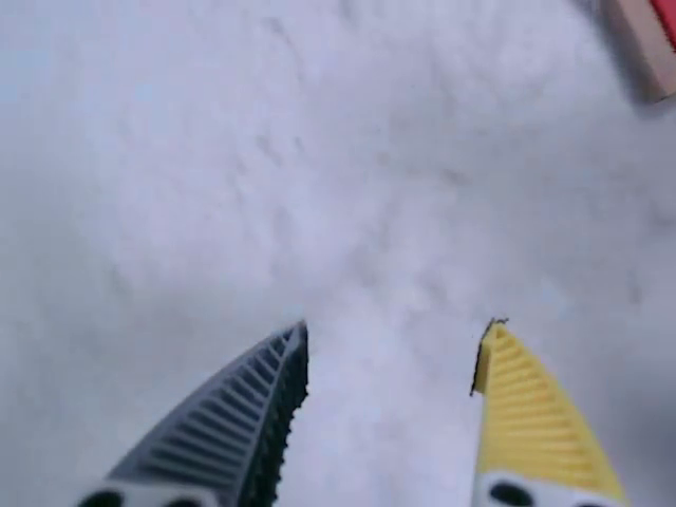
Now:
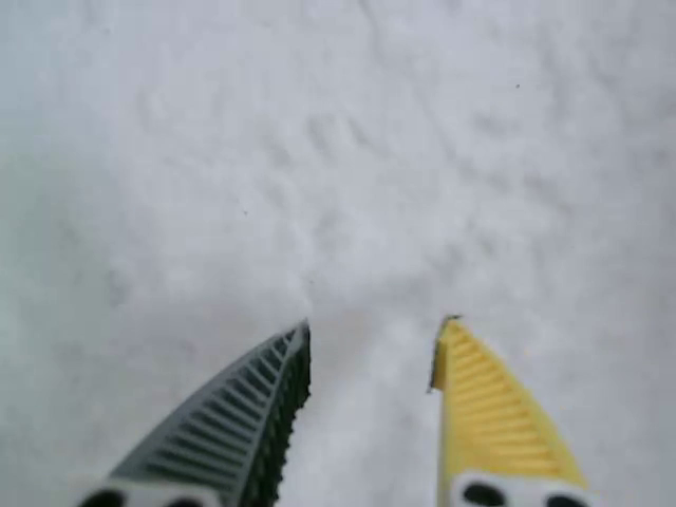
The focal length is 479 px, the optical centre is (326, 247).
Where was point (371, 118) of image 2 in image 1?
[310, 124]
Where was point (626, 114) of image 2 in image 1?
[507, 101]
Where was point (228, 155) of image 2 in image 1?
[201, 166]
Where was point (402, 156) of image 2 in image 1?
[339, 152]
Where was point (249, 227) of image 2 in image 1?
[226, 221]
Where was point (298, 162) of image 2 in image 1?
[257, 165]
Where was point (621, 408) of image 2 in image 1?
[526, 328]
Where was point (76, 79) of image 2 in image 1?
[71, 118]
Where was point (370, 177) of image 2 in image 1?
[315, 171]
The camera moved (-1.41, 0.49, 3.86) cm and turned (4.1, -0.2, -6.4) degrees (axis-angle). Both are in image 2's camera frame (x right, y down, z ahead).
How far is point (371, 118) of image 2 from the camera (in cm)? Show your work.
In image 1: (310, 124)
Lens distortion: small
With the camera's turn undone = (310, 124) rotated by (-4.1, 0.2, 6.4) degrees = (324, 159)
Parallax in x = 324 - 371 = -47 px
Pixels from centre = 324 - 326 = -2 px
Depth = (focal length * move right - pixels from centre * move ahead) / parallax = (479 * (-1.41) - (-2) * 3.86) / (-47) = (-675.39 - (-7.72)) / (-47) = -667.67 / (-47) = 14.2 cm
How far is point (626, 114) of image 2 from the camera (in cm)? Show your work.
In image 1: (507, 101)
Lens distortion: small
With the camera's turn undone = (507, 101) rotated by (-4.1, 0.2, 6.4) degrees = (519, 158)
Parallax in x = 519 - 626 = -107 px
Pixels from centre = 519 - 326 = 193 px
Depth = (focal length * move right - pixels from centre * move ahead) / parallax = (479 * (-1.41) - 193 * 3.86) / (-107) = (-675.39 - 744.98) / (-107) = -1420.37 / (-107) = 13.3 cm
